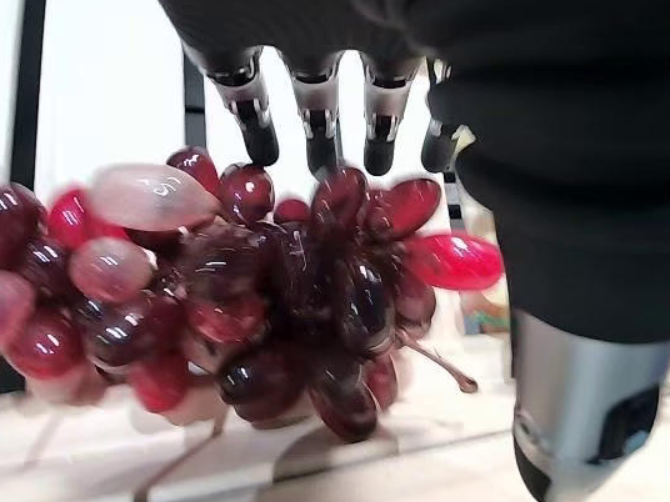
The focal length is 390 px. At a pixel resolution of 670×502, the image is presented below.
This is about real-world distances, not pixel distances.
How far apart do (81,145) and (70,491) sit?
15.1 centimetres

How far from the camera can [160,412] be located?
4.86 inches

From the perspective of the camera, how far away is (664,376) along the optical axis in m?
0.066

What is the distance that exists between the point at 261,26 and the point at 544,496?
0.108 m

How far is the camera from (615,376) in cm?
6.4

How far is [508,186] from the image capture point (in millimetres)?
60

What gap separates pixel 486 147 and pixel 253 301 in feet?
0.229

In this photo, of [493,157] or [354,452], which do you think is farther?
[354,452]

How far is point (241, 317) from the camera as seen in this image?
10.3cm

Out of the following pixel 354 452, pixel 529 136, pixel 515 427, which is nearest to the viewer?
pixel 529 136

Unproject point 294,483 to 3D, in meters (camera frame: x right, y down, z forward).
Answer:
(-0.010, 0.060, 0.101)

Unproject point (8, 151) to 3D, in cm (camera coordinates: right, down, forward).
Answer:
(-14.7, -4.5, 18.4)

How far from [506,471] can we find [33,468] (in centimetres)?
13.8

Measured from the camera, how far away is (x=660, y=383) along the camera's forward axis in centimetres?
6.6

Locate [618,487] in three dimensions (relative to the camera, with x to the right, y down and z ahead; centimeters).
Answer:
(8.3, 6.9, 11.0)

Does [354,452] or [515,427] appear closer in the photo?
[515,427]

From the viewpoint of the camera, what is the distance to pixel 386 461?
4.34 inches

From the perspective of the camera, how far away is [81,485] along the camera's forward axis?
108 mm

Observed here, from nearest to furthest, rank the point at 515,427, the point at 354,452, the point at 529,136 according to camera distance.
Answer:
the point at 529,136
the point at 515,427
the point at 354,452

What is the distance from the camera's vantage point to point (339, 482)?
10.1cm

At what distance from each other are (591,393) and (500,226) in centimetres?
3.3

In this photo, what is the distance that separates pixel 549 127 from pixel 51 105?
8.65 inches

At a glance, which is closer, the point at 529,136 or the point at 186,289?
the point at 529,136
